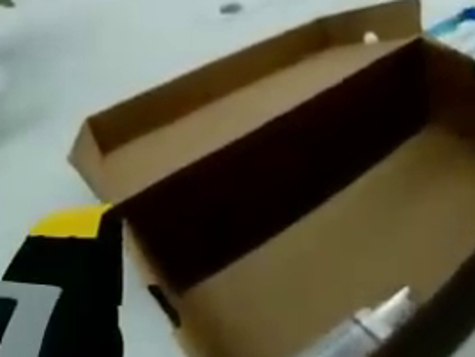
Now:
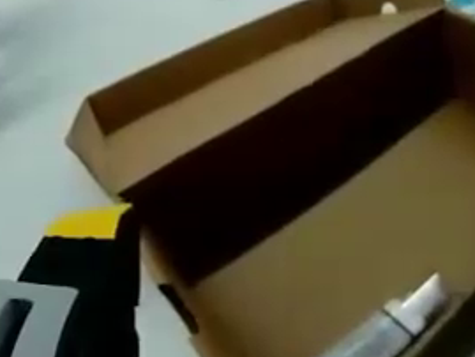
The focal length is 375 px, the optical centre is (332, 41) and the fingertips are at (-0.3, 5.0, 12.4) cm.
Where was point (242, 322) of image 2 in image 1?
[228, 325]
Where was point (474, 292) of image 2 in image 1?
[429, 306]
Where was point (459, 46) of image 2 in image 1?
[435, 74]
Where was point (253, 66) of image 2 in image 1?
[243, 90]
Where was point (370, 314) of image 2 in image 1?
[342, 321]
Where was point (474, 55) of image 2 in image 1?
[448, 82]
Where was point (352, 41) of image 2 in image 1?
[335, 68]
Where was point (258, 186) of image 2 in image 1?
[245, 202]
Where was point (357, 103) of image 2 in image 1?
[337, 126]
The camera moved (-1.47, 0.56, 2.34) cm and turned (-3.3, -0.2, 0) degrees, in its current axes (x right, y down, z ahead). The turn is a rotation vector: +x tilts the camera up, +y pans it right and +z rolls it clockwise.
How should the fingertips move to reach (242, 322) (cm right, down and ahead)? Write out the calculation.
Same point in image 1: (228, 325)
Lens distortion: too large to triangulate
Depth ≈ 18.3 cm
Right of the camera ≈ -5.7 cm
Down from the camera ≈ 17.7 cm
Offset = (right, down, depth) - fingertips = (-5.7, 17.7, 18.3) - (-0.3, 5.0, 12.4) = (-5.4, 12.7, 5.9) cm
Between the fingers? no
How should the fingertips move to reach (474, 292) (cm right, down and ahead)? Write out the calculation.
Same point in image 1: (429, 306)
Lens distortion: too large to triangulate
Depth ≈ 13.0 cm
Right of the camera ≈ 6.3 cm
Down from the camera ≈ 11.1 cm
Offset = (right, down, depth) - fingertips = (6.3, 11.1, 13.0) - (-0.3, 5.0, 12.4) = (6.6, 6.1, 0.6) cm
Between the fingers? no
